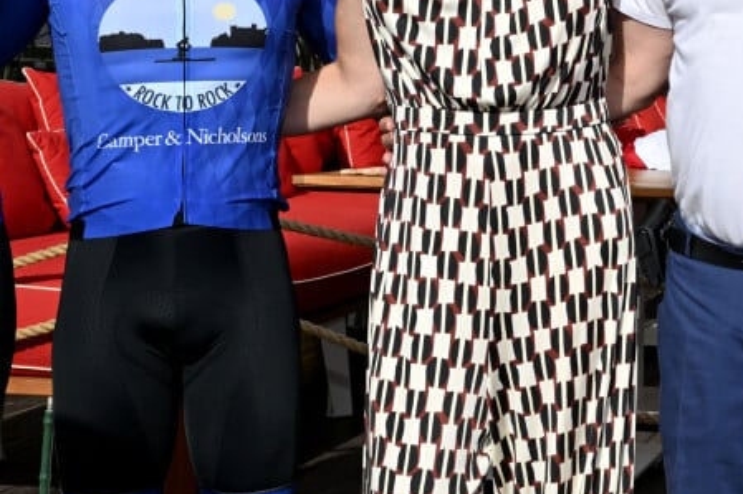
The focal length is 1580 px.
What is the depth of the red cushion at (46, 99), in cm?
656.2
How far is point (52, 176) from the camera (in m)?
6.453
